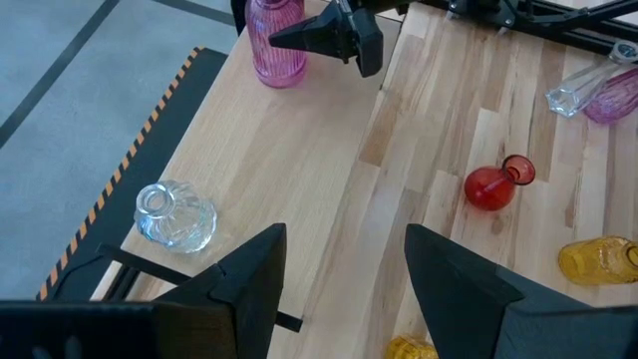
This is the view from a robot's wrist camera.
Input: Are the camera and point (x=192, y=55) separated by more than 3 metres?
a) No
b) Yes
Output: a) No
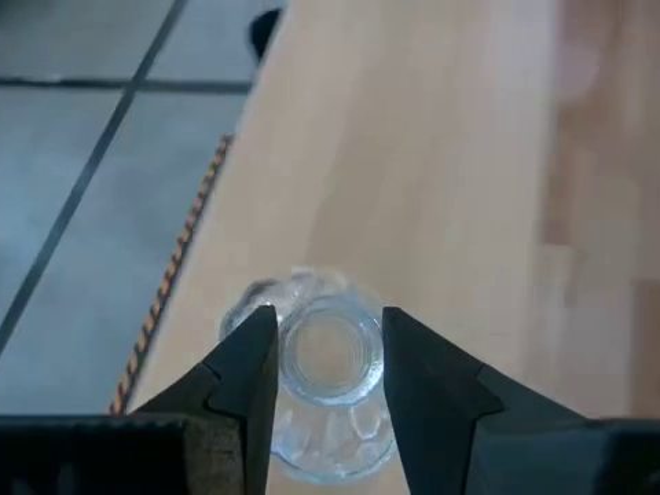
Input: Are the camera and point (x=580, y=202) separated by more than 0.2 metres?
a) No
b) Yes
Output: b) Yes
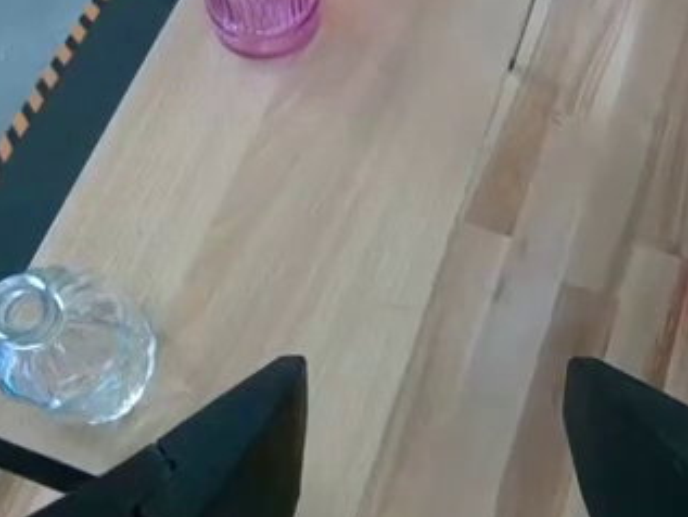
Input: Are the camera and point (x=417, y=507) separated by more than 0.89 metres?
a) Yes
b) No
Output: b) No
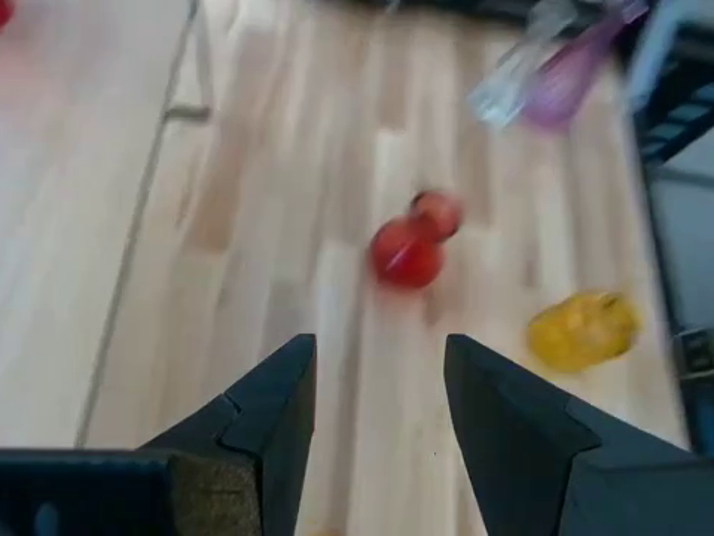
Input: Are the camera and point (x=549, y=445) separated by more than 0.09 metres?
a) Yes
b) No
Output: b) No
